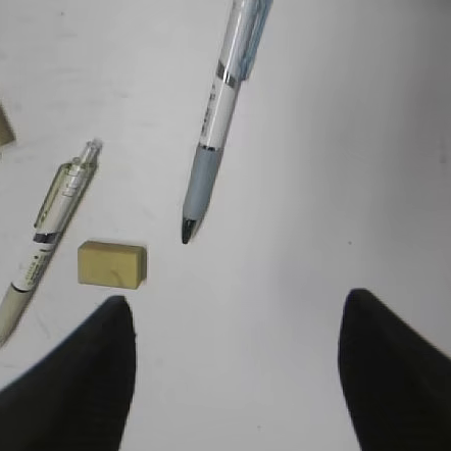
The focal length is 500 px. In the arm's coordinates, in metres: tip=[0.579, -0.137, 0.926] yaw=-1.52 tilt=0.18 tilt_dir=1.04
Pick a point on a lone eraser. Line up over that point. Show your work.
Lone eraser: pixel (112, 262)
Where the gripper would land: (274, 185)
Offset right in the image ≈ -0.083 m
Offset up in the image ≈ -0.041 m
Image right, in the arm's axes = (cos(yaw), sin(yaw)) = (cos(-1.52), sin(-1.52)) = (0.051, -0.999)
Image up, in the arm's axes = (-sin(yaw), cos(yaw)) = (0.999, 0.051)
Move = offset right * image right + offset up * image up = -0.083 * (0.051, -0.999) + (-0.041) * (0.999, 0.051) = (-0.045, 0.081) m
Goal = tip + move = (0.579, -0.137) + (-0.045, 0.081) = (0.534, -0.056) m
Length of the move = sqrt((-0.045)^2 + 0.081^2) = 0.093 m
Lined up before moving (within 0.02 m)? 0.093 >= 0.02, so no
